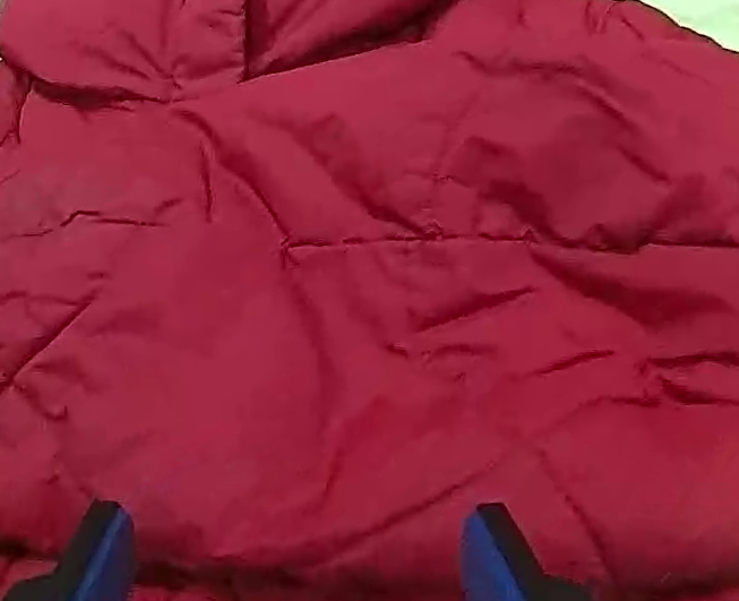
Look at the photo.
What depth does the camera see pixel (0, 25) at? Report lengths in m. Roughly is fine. Somewhere near 0.32 meters.
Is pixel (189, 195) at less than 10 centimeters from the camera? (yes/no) no
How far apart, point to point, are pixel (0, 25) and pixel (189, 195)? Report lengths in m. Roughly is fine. Roughly 0.20 meters in a straight line.
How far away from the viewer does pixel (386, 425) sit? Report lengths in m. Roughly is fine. 0.17 meters or so.
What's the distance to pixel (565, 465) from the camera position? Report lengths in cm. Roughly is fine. Pixel (565, 465) sits about 15 centimeters away.
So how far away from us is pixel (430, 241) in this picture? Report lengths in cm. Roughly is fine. 19 centimeters.
